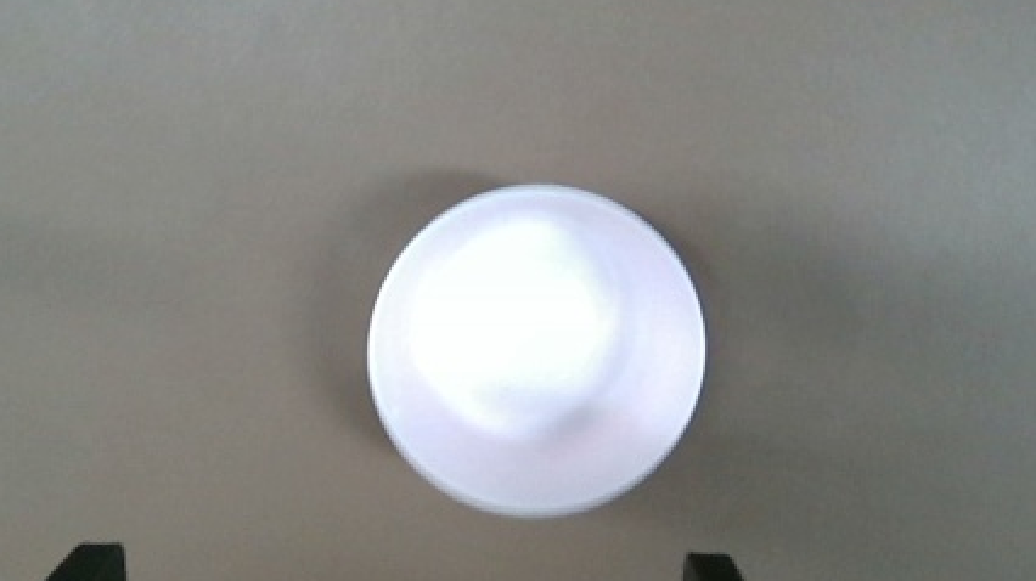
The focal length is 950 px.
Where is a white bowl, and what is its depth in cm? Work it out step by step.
Position in the image: (536, 351)
Edge pixels: (368, 350), (704, 350)
Span in pixels = 704 - 368 = 336 px
Real span ≈ 12.2 cm
Distance from the camera = focal length * real span / span in pixels = 950 * 12.2 / 336 = 34.5 cm
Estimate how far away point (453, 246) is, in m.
0.348
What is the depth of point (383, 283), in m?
0.371
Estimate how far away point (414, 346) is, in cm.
35.8
